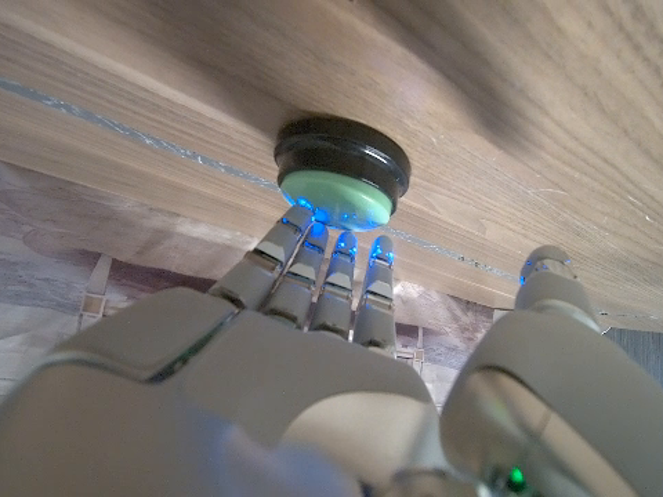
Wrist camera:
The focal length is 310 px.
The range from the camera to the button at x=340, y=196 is 15.7 centimeters.
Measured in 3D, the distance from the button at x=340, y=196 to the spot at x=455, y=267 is 31.7 centimeters.
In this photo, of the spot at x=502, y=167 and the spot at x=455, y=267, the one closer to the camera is the spot at x=502, y=167.
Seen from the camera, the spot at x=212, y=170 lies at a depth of 27.2 centimeters.
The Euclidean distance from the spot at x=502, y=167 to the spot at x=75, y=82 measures 24.2 centimeters.
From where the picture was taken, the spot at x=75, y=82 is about 18.9 centimeters away.
